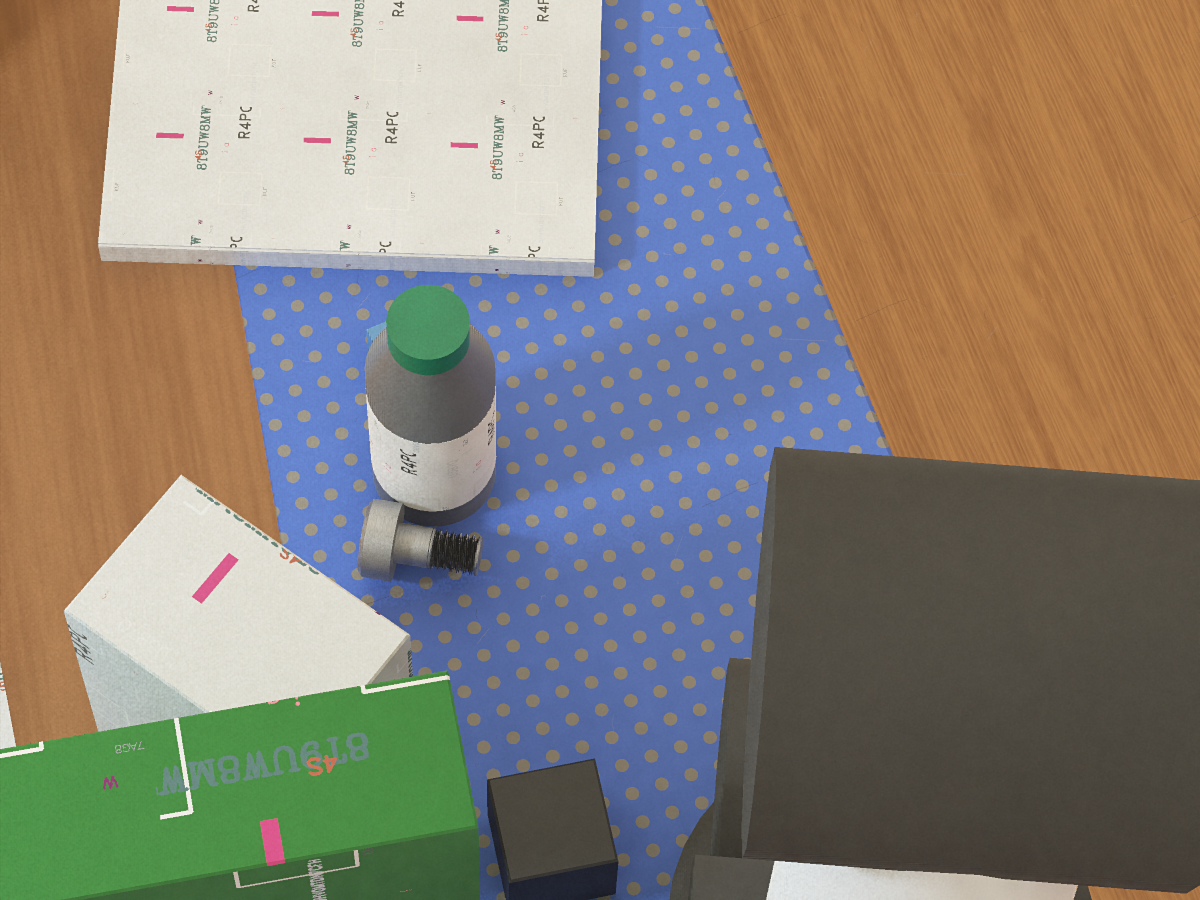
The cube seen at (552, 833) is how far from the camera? ~1.36 meters
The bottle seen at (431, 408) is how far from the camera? ~1.36 meters
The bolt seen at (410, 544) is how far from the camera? ~1.42 meters
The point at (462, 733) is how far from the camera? ~1.41 meters
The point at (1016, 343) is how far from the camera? ~2.16 meters
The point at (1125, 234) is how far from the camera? ~2.19 meters
